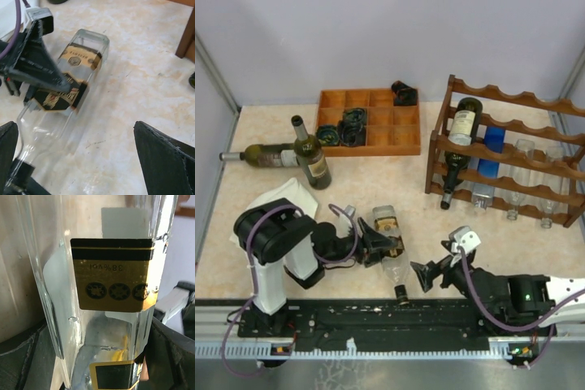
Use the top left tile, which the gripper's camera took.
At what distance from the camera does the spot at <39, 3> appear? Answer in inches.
18.9 in
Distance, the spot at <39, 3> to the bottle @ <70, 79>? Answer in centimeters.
31.8 cm
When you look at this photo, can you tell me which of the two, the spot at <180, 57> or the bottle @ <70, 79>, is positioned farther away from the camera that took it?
the spot at <180, 57>
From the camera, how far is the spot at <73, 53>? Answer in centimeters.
29.4 cm
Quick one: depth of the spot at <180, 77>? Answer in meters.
0.348 m
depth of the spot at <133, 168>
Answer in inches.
11.0 in
